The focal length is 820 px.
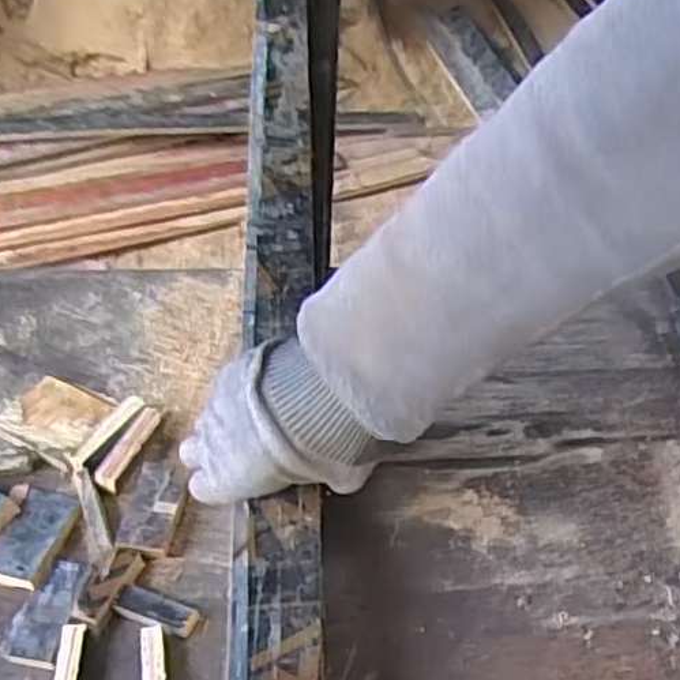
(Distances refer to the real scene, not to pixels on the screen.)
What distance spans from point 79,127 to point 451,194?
5.047 feet

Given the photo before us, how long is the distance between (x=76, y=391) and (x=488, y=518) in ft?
0.983

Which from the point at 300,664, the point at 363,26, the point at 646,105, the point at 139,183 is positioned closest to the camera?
the point at 646,105

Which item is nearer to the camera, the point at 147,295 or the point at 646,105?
the point at 646,105

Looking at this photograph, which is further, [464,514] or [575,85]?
[464,514]

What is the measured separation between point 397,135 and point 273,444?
5.878ft

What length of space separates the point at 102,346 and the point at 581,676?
41.5 centimetres

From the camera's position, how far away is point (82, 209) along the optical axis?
5.701ft

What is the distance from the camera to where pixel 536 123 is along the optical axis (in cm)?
36.0

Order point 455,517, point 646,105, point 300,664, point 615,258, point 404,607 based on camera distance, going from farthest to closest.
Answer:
point 455,517
point 404,607
point 300,664
point 615,258
point 646,105

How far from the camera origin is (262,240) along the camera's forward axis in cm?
63.9

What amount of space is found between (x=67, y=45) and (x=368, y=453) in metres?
1.807

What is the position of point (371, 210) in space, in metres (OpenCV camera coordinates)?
(0.083, -0.291, 1.985)

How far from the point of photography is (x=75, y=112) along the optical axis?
182.8 centimetres

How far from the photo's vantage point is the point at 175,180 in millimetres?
1866

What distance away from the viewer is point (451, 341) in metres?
0.405

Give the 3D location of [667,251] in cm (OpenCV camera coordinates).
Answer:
(14.7, -3.9, 36.0)

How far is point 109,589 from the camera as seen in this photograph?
490 millimetres

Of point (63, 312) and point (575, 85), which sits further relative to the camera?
point (63, 312)

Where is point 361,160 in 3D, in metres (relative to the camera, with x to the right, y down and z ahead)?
(0.064, -0.420, 2.067)

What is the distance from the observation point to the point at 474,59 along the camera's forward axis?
2.279m

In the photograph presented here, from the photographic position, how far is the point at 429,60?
2.288 metres

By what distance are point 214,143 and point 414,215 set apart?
163.9 centimetres
